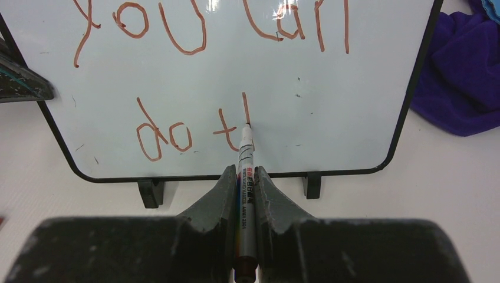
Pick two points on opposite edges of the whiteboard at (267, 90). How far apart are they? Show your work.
Actual span ≈ 27.0 cm
Edges: (56, 90), (406, 90)
Span in pixels = 406 - 56 = 350 px
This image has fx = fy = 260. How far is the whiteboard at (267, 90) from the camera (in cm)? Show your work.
Depth = focal length * actual span / span in pixels = 260 * 27.0 / 350 = 20.1 cm
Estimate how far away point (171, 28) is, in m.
0.175
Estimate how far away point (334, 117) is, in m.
0.204
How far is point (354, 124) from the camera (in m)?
0.206
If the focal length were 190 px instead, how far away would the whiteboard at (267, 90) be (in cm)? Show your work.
Depth = focal length * actual span / span in pixels = 190 * 27.0 / 350 = 14.7 cm
